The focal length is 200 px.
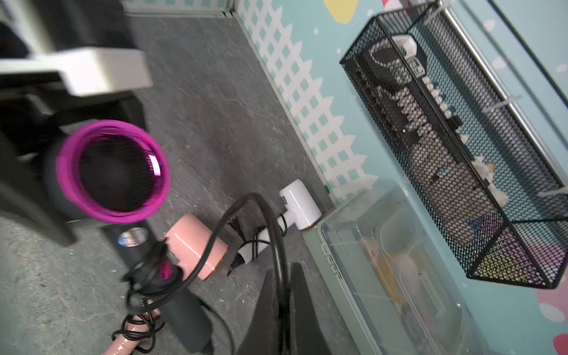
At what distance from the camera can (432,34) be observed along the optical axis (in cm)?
32.8

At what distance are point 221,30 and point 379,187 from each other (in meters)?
0.677

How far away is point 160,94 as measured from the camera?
50.8 centimetres

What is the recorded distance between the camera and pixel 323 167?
0.676m

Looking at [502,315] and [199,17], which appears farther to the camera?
[199,17]

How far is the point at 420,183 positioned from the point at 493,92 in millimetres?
170

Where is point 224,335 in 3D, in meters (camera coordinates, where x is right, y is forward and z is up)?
(-0.115, 0.413, -0.318)

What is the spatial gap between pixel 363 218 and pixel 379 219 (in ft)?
0.117

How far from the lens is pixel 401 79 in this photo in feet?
0.968

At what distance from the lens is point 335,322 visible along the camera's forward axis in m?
0.522

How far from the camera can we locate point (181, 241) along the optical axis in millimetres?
374

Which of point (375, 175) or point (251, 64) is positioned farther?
point (251, 64)

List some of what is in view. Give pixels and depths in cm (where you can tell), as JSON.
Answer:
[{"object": "green lidded box", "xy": [384, 261], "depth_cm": 38.8}, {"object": "handle", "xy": [147, 270], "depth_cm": 18.3}, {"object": "black cord", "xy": [270, 214]}]

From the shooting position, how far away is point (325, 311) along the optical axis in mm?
521

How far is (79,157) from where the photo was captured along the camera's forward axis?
0.136 meters

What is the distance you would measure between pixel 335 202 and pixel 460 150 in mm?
442

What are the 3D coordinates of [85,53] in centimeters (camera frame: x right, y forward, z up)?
(-9.9, 10.1, 5.6)

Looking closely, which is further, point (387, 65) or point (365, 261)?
point (365, 261)
